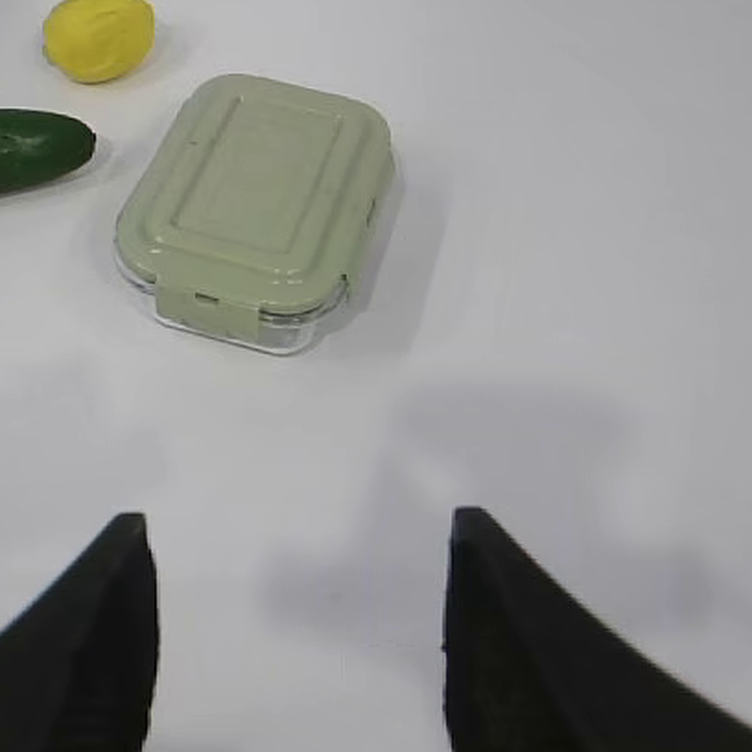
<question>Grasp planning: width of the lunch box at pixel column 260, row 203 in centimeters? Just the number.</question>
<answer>10.6</answer>
